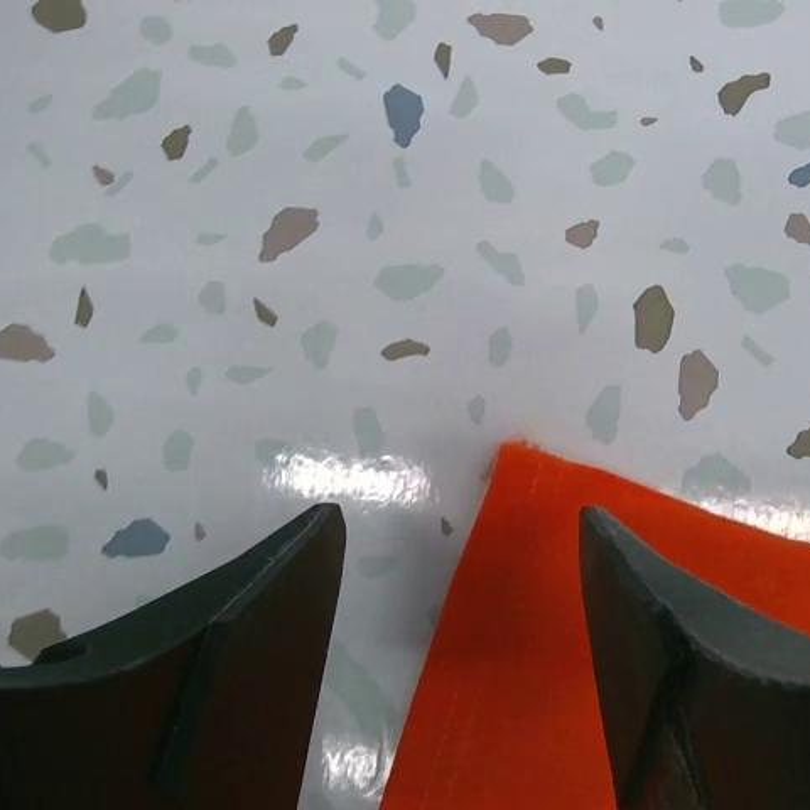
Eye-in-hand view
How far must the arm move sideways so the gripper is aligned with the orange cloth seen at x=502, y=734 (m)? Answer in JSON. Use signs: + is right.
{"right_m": 0.010}
